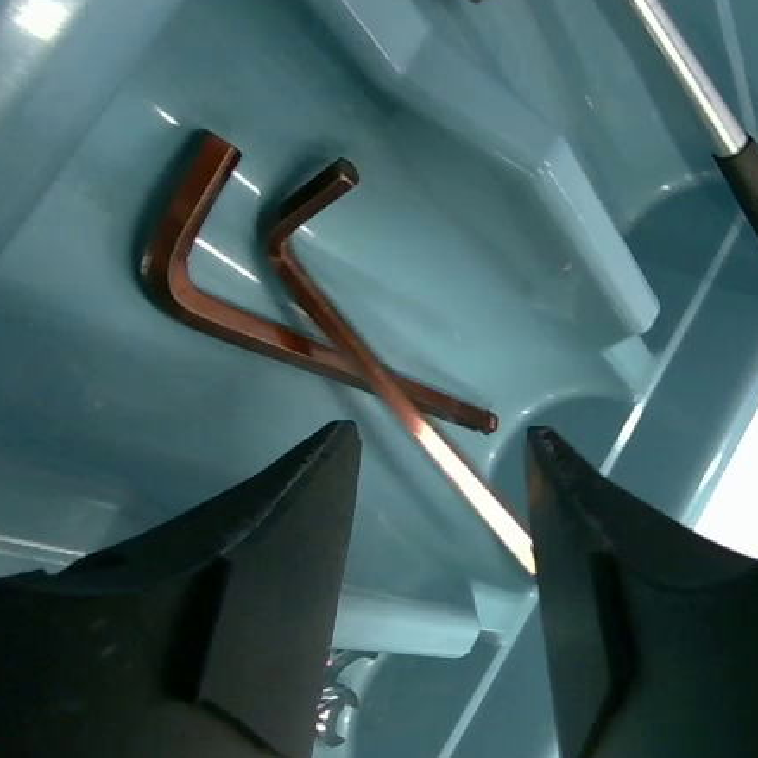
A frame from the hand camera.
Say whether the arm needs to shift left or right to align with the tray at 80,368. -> Left
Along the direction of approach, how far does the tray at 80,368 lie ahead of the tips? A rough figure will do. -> 2 centimetres
